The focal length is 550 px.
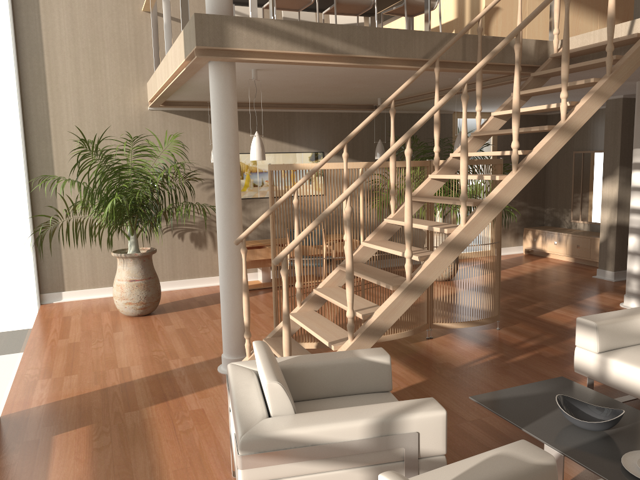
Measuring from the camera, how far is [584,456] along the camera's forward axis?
2.50m

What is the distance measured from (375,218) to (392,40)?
4270 millimetres

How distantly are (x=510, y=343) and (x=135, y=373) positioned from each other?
3.24m

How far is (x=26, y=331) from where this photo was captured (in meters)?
5.48

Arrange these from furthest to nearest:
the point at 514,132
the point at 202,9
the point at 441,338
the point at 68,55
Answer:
the point at 202,9
the point at 68,55
the point at 441,338
the point at 514,132

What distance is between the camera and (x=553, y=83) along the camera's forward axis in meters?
5.74

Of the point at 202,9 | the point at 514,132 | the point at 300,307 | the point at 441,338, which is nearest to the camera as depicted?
the point at 514,132

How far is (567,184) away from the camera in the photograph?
930 cm

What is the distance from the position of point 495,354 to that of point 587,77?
9.35ft

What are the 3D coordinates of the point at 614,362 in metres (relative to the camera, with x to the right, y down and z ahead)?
(1.84, 0.77, 3.47)

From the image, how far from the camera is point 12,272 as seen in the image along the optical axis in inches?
191

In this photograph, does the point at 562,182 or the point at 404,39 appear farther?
the point at 562,182

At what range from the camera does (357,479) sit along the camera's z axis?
2.32 m

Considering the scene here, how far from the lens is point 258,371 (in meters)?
2.83

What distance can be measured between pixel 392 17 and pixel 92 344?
572 centimetres

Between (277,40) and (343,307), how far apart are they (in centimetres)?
202

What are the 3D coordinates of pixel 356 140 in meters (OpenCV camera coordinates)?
(0.54, -1.48, 8.26)

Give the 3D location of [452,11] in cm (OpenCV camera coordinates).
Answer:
(155, -267, 647)

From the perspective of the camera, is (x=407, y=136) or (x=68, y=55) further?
(x=68, y=55)

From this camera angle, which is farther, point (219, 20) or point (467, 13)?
point (467, 13)

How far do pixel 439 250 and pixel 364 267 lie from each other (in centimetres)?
77

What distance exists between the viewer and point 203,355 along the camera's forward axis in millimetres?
4835

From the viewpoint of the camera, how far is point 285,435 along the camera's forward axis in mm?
2226
